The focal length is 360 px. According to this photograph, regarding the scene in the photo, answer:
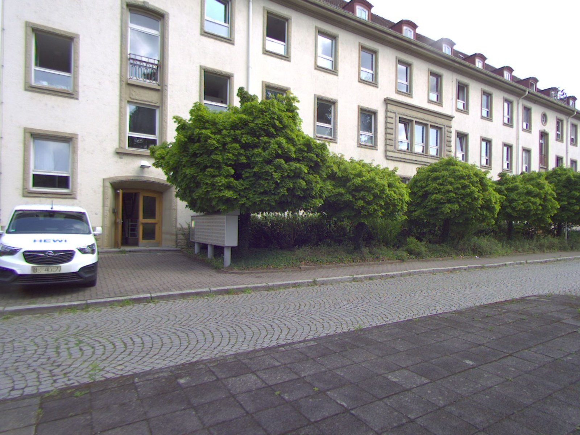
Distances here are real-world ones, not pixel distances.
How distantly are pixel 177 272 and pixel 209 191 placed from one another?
2.30m

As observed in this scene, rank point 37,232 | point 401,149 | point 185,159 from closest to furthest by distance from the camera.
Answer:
point 37,232
point 185,159
point 401,149

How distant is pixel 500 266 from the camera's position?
13.5 m

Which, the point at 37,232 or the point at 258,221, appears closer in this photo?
the point at 37,232

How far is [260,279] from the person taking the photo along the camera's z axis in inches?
374

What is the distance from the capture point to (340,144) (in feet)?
63.8

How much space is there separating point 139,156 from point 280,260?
7.16m

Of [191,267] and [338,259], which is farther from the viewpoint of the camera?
[338,259]

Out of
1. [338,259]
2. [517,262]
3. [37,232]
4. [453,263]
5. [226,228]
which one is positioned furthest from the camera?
[517,262]

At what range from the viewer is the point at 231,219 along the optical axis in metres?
11.1

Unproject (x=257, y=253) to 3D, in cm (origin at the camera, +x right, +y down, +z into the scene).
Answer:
(-110, 120, 1228)

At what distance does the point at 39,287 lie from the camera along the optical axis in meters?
7.66

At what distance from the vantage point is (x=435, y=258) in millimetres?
15066

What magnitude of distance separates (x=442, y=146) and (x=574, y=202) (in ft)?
27.6

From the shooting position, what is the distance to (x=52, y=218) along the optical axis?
30.9 ft

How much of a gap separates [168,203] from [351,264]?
785 centimetres

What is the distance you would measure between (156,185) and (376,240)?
1033cm

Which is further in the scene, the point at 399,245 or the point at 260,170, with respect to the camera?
the point at 399,245

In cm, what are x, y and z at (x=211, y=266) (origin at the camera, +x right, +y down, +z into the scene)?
(-243, 146, 1111)

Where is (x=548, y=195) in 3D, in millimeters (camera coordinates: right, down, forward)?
(16195, -1317, 21752)

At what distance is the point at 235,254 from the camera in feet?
39.7

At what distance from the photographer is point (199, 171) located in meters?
10.1

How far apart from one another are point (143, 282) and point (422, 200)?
12554 millimetres
